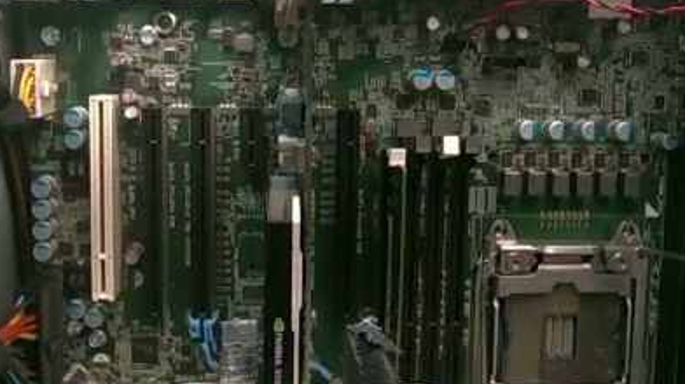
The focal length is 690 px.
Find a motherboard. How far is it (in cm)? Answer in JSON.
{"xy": [285, 184], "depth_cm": 23.4}
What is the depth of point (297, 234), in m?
0.222
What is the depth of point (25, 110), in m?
0.254
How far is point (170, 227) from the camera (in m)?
0.297
